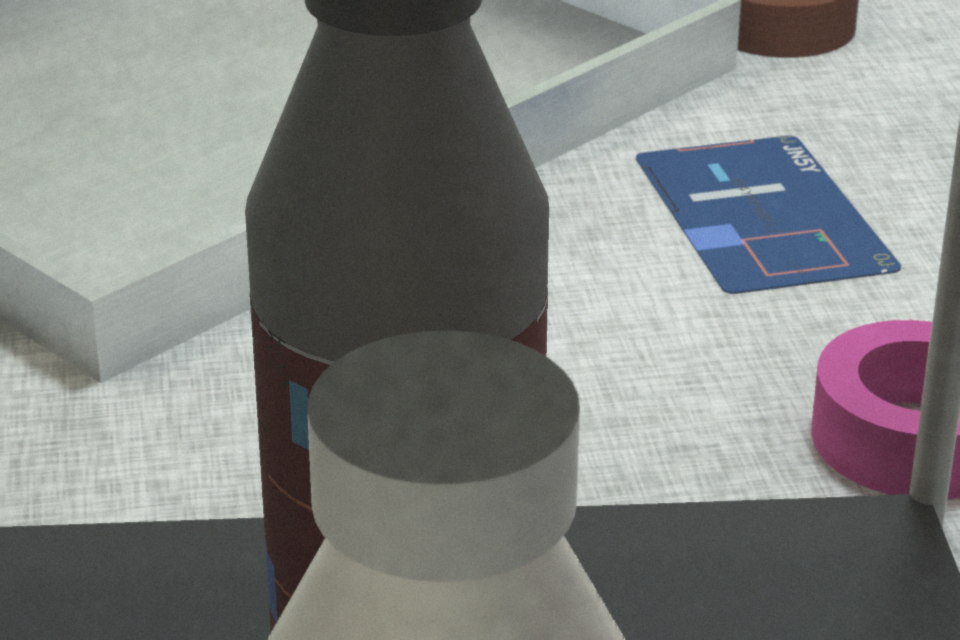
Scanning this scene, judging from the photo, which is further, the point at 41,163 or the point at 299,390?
the point at 41,163

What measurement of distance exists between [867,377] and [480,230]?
214mm

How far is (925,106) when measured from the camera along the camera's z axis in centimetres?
71.3

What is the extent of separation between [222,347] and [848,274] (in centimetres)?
17.8

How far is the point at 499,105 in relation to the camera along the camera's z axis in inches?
14.83

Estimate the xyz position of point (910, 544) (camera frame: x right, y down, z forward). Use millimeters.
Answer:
(99, 52, 503)

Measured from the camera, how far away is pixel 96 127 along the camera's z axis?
0.69m

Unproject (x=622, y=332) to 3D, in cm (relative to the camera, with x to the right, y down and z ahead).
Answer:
(3.9, 0.3, 59.6)

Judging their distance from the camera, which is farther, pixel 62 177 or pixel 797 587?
pixel 62 177

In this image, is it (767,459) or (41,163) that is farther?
(41,163)

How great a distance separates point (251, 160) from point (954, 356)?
0.26m

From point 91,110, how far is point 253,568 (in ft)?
0.83

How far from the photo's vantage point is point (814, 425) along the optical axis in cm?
55.1

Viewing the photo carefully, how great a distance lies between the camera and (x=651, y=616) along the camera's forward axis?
1.578 feet

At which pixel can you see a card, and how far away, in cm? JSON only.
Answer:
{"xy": [765, 215], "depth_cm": 65.0}

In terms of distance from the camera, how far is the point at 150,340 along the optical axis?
0.58m

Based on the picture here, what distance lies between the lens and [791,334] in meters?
0.60

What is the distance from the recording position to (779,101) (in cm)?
71.6
